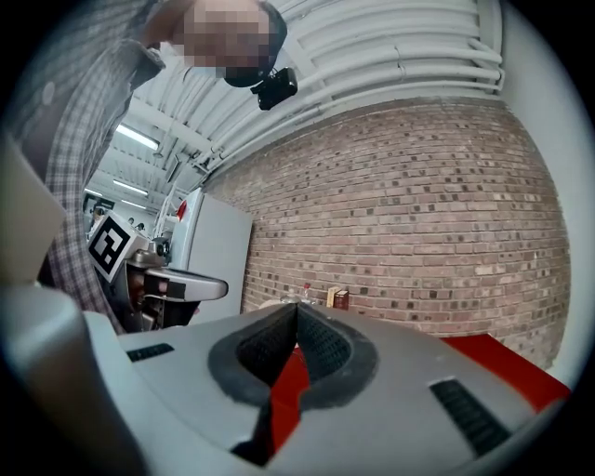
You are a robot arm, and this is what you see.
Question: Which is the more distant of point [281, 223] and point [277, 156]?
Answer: Point [277, 156] lies farther out.

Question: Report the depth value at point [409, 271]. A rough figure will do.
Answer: Point [409, 271] sits about 0.61 m away.

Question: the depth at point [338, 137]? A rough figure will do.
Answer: It's roughly 1.04 m from the lens.

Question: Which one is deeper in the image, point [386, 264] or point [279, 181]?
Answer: I'd go with point [279, 181].

